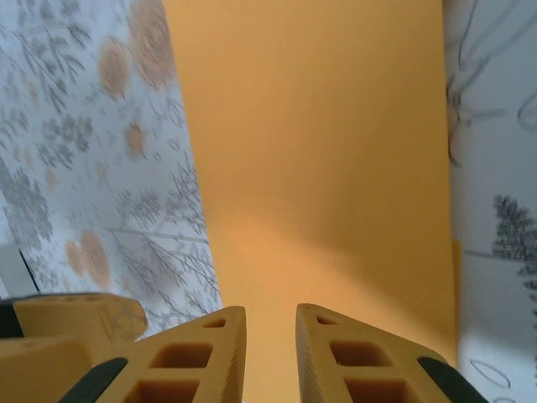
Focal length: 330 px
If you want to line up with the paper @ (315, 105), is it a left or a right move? Right
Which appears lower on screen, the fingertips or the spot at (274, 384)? The spot at (274, 384)
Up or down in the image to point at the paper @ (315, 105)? Up
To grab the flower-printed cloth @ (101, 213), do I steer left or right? Left
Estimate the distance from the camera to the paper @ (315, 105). 10.2 centimeters
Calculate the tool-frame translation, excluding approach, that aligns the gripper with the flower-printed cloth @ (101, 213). Left 11.1 centimeters, then down 3.2 centimeters
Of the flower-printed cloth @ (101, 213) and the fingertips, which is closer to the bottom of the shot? The fingertips
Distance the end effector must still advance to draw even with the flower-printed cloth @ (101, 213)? 12.3 centimeters
